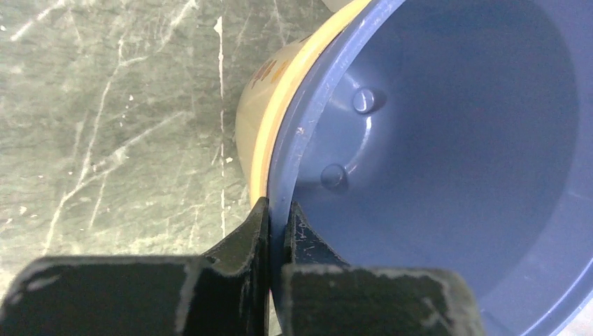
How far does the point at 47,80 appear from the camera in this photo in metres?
0.283

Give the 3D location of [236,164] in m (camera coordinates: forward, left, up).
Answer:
(0.390, 0.076, 0.007)

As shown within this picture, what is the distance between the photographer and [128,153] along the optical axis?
32.2 centimetres

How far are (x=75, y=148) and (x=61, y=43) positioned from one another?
102 mm

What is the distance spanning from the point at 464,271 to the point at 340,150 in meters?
0.145

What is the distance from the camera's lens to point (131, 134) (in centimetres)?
32.3

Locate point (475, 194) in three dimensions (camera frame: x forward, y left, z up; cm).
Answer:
(24.6, -14.8, -2.0)

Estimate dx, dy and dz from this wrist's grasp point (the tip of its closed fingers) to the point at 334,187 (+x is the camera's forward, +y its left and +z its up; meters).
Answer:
(0.141, -0.043, 0.000)

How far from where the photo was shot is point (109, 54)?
30.8 cm

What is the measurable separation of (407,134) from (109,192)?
30.7cm

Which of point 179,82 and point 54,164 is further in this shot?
point 179,82

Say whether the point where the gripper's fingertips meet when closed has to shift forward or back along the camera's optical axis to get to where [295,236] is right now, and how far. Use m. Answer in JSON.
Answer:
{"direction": "back", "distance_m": 0.055}

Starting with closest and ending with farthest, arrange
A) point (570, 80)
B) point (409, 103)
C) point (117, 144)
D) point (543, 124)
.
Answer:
point (570, 80) → point (543, 124) → point (409, 103) → point (117, 144)

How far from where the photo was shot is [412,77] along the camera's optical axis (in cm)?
25.5

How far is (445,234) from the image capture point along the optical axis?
0.246 m

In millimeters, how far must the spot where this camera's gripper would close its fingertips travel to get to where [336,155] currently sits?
154

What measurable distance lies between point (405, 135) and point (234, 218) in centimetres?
23.3

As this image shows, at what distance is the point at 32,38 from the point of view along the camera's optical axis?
0.902 feet

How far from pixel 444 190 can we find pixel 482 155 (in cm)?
4.1

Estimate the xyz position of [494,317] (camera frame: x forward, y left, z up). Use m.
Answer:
(0.217, -0.144, -0.107)

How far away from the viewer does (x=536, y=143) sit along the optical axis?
224 mm

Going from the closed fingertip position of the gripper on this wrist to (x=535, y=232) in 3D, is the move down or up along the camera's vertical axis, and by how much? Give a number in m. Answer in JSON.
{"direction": "down", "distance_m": 0.029}

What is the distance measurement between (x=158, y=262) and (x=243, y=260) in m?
0.044

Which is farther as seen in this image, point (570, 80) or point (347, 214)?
point (347, 214)

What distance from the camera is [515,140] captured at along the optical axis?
23.1 cm

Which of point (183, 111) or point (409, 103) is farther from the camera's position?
point (183, 111)

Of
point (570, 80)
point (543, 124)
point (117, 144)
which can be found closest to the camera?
point (570, 80)
